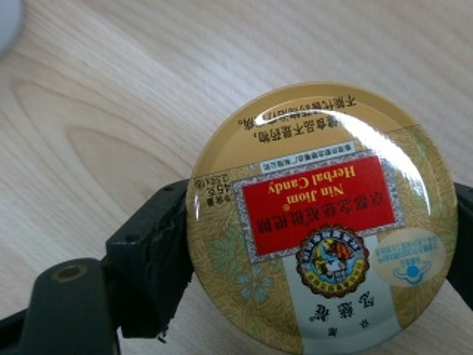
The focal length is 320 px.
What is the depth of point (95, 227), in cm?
12.2
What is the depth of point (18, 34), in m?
0.128
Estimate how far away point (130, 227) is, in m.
0.069
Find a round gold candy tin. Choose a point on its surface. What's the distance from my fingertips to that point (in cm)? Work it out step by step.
Where the fingertips would meet: at (311, 195), depth ≈ 11.2 cm
Round gold candy tin: at (322, 197), depth ≈ 7.6 cm
Forward = object depth − fingertip depth = 7.6 − 11.2 = -3.6 cm
Right of the fingertips ≈ 0.0 cm
Down from the fingertips ≈ -0.2 cm
Straight-line distance = √(forward² + right² + down²) = √((-3.6)² + 0.0² + (-0.2)²) = 3.6 cm
